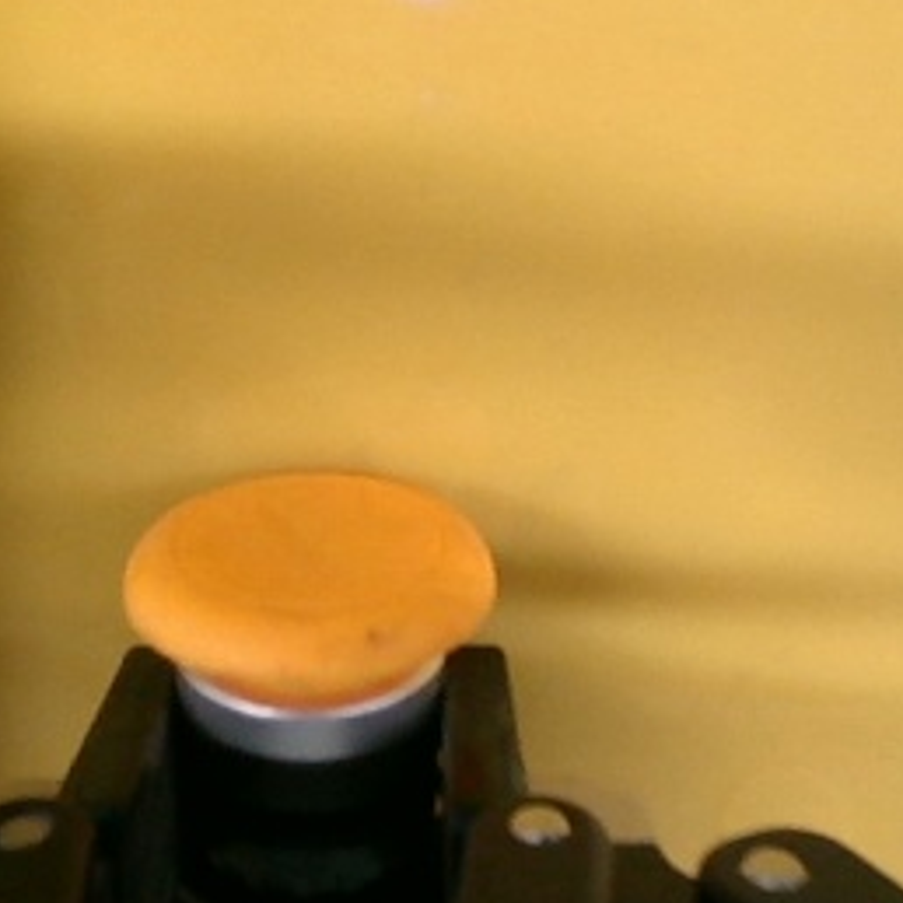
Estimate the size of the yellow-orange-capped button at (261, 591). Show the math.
Real size: about 3.9 cm
Edge pixels: (127, 591), (495, 591)
Size in pixels = 495 - 127 = 368 px
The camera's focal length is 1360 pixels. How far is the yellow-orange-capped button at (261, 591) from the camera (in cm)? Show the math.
Depth = focal length * real size / size in pixels = 1360 * 3.9 / 368 = 14.4 cm
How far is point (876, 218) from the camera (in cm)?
15.2
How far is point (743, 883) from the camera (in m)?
0.107
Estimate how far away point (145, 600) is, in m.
0.142
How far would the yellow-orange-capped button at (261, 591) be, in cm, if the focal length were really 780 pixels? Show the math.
Depth = focal length * real size / size in pixels = 780 * 3.9 / 368 = 8.3 cm
